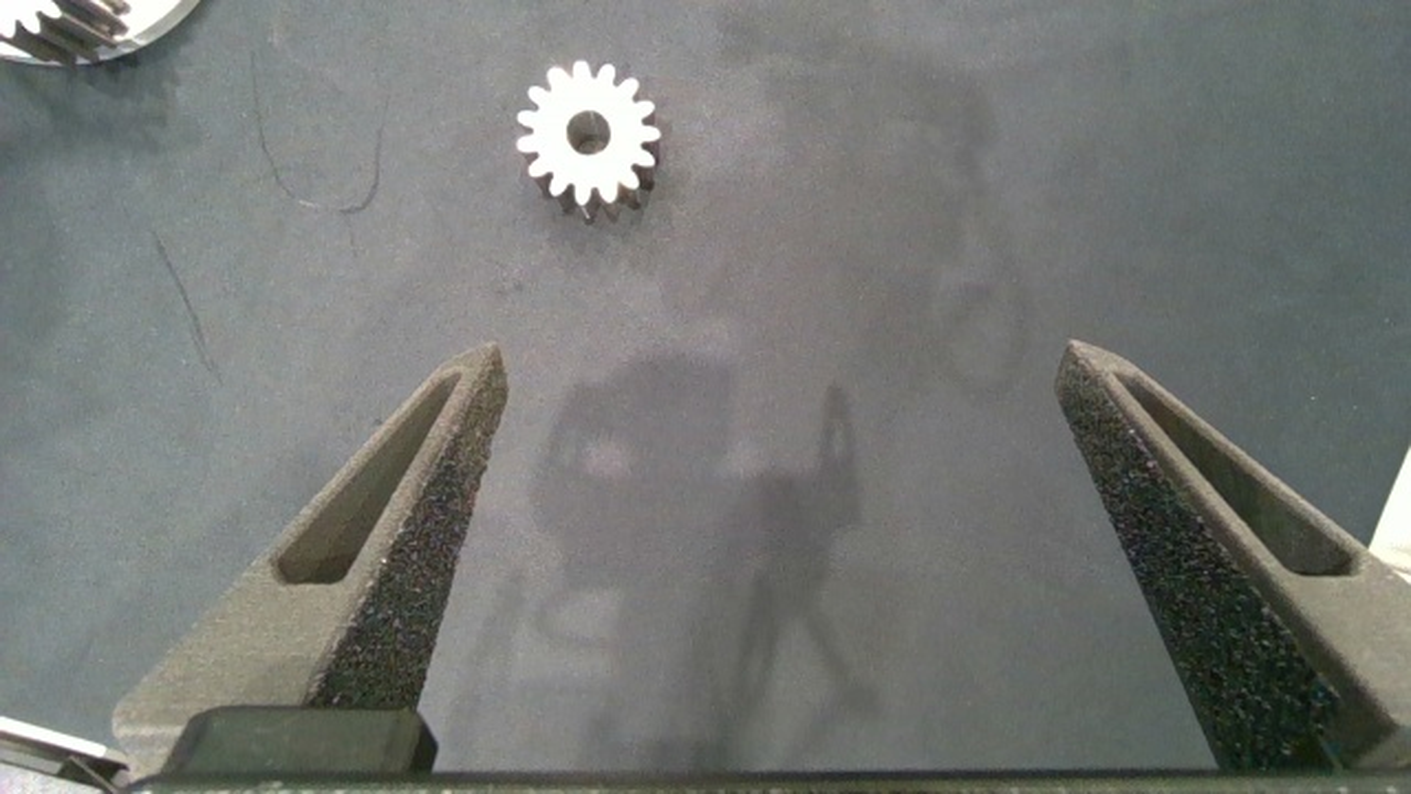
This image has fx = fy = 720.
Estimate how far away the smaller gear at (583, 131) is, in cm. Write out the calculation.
Actual size ≈ 4.8 cm
Opposite edges: (530, 97), (648, 173)
Size in the image = √((648 - 530)² + (173 - 97)²) = 140 px
Distance = focal length · actual size / size in the image = 720 · 4.8 / 140 = 24.7 cm
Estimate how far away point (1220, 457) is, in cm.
9.5
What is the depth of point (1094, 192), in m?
0.296
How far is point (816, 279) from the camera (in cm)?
29.0
